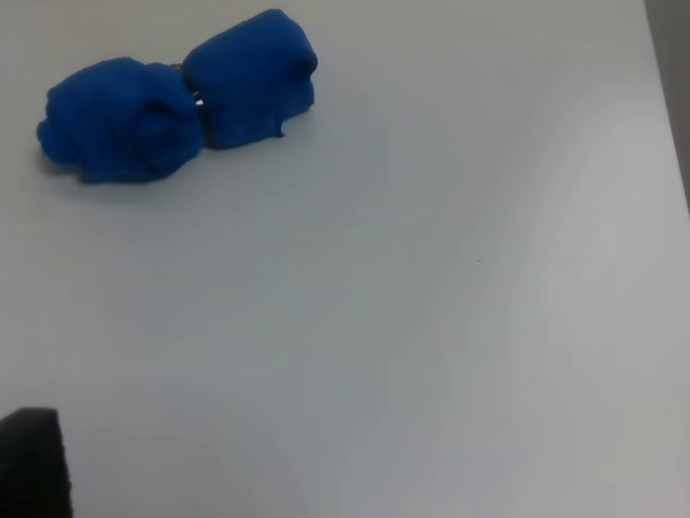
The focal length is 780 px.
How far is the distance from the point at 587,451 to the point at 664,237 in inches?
6.05

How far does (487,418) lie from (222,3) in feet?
1.186

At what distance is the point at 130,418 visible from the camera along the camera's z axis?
0.387 meters

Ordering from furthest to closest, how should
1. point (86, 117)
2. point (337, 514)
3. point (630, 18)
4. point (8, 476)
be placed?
1. point (630, 18)
2. point (86, 117)
3. point (337, 514)
4. point (8, 476)

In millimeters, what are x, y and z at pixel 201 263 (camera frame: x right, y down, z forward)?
(-80, 3, 442)

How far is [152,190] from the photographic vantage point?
18.59 inches

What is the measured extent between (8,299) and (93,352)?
0.189 ft

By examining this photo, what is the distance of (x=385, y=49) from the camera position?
1.831 feet

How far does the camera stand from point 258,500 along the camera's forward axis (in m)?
0.364

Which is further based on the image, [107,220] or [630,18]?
[630,18]

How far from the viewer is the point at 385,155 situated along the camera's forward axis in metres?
0.497

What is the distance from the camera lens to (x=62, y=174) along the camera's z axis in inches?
18.73

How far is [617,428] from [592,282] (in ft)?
0.293

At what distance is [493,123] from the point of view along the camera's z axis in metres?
0.520

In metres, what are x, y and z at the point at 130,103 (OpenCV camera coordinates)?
(-0.115, -0.084, 0.431)

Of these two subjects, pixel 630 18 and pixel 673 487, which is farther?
pixel 630 18

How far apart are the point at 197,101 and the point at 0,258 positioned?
0.455 ft

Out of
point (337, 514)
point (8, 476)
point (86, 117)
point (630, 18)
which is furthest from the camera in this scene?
point (630, 18)

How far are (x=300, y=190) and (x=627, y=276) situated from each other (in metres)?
0.199

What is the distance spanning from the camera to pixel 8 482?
0.103 m

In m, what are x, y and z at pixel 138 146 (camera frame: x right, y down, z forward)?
(-0.113, -0.062, 0.438)

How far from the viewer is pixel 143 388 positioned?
39.6 cm

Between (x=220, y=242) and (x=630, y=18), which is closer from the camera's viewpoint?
(x=220, y=242)
